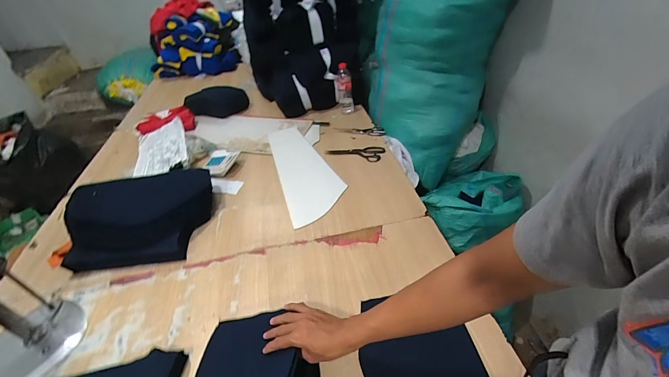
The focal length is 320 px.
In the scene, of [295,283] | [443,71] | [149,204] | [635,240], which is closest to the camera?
[635,240]

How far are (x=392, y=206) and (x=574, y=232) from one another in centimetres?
65.1

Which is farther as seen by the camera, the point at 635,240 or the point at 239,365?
the point at 239,365

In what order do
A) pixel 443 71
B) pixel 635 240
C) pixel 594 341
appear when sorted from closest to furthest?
pixel 635 240
pixel 594 341
pixel 443 71

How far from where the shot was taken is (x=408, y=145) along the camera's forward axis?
4.214 ft

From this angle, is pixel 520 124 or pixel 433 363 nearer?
pixel 433 363

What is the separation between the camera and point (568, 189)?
0.285m

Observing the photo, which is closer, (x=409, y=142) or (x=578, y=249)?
(x=578, y=249)

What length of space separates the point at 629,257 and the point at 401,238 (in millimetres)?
601

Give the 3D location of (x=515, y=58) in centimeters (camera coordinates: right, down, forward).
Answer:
(70.0, -50.3, 122.5)

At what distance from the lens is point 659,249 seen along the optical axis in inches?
8.24

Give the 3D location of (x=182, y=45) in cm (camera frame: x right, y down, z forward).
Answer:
(-95.3, -89.8, 198.2)

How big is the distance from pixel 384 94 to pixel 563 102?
66.0 centimetres

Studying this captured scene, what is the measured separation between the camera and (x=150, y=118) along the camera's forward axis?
1438 mm

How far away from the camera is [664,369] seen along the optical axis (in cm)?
23.3

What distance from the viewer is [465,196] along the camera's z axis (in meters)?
1.281

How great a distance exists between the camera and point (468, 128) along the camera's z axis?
1.317m

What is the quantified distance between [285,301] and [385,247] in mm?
284

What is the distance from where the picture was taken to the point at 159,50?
204.5 cm

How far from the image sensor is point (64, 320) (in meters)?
0.739

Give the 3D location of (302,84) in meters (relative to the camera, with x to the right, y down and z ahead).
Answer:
(-0.139, -0.448, 1.364)

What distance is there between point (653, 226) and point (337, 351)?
458 mm

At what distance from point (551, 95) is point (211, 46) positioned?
6.305 feet
